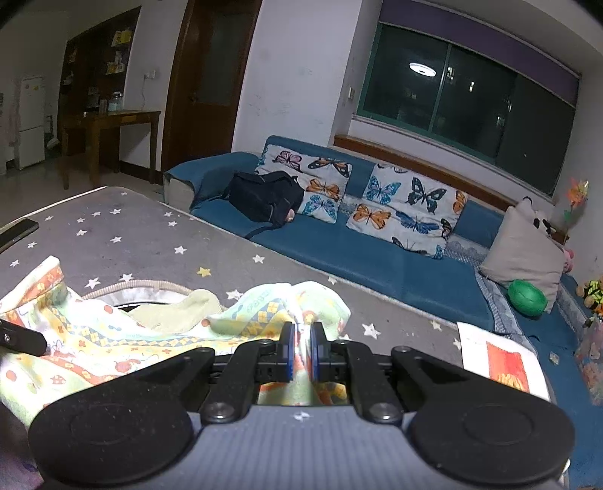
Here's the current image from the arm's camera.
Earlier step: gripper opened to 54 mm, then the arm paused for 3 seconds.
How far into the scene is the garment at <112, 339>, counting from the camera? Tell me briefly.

The camera is 191 mm from the garment at <112, 339>.

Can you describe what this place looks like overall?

It looks like a living room with white walls, a long sofa with cushions below a wide dark window, and a wooden door further back. In the foreground, a gripper hovers over a grey surface with a star pattern, where some colourful fabric lies in a heap. A table, shelves and a white fridge-like appliance can be seen on the left.

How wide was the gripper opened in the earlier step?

The gripper was opened to 54 mm.

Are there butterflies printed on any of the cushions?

Yes, on the white ones.

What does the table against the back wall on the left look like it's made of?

It looks like it's made of wood.

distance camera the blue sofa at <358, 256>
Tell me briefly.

I'd say 1310 mm.

